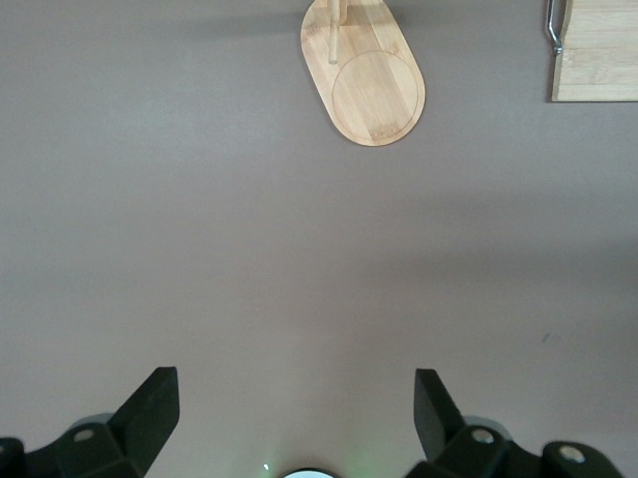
The distance between the lens and the point at column 386, row 456 is 0.690 metres.
The distance between the camera and the point at column 280, row 250 comes out to 0.621 metres.
The estimated depth of the point at column 248, row 314 from the camera is 0.645 metres.
